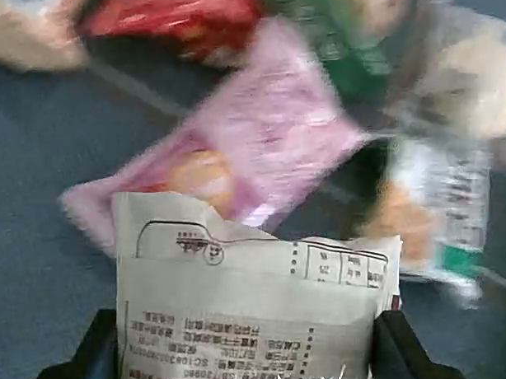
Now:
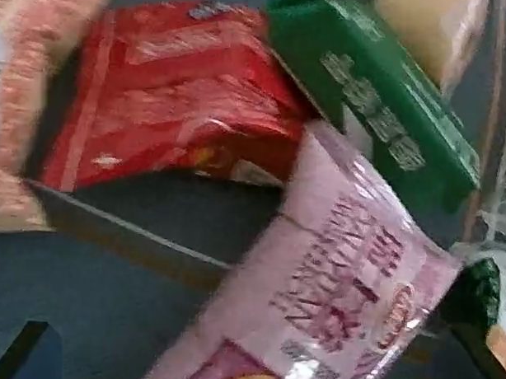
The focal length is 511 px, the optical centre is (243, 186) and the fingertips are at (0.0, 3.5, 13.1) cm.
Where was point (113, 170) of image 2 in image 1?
[134, 26]
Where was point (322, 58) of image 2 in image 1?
out of view
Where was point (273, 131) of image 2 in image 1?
[243, 19]
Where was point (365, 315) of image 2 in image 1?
[292, 136]
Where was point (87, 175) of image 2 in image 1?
[118, 27]
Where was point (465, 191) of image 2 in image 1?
[375, 82]
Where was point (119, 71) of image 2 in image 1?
out of view
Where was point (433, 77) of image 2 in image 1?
[357, 8]
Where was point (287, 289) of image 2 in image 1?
[239, 108]
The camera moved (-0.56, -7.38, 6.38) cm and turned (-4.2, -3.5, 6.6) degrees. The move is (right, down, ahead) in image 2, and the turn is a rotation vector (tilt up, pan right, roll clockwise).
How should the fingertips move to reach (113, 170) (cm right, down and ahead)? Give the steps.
In image 1: (134, 26)
Lens distortion: small
Without the rotation = (134, 26) rotated by (4.2, 3.5, -6.6) degrees = (144, -2)
Shift in y = -2 − 170 = -172 px
Pixels from centre = -2 − 186 = -188 px
Depth = (focal length × move down − pixels from centre × move ahead) / shift = (511 × (-7.38) − (-188) × 6.38) / (-172) = (-3771.18 − (-1199.44)) / (-172) = -2571.74 / (-172) = 15.0 cm
Right of the camera = (x − centre x) × depth / focal length = (113 − 243) × 15.0 / 511 = -3.8 cm
Down from the camera = (y − centre y) × depth / focal length = (170 − 186) × 15.0 / 511 = -0.5 cm
From the fingertips = (right, down, depth) − fingertips = (-3.8, -0.5, 15.0) − (0.0, 3.5, 13.1) = (-3.8, -4.0, 1.9) cm
Between the fingers? no
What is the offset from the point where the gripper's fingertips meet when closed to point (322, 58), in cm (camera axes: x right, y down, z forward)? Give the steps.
In image 1: out of view, so can't triangulate
Estimated depth ≈ 15.5 cm
Right of the camera ≈ 2.5 cm
Down from the camera ≈ -4.0 cm
From the fingertips = (right, down, depth) − fingertips = (2.5, -4.0, 15.5) − (0.0, 3.5, 13.1) = (2.5, -7.5, 2.4) cm
Between the fingers? no
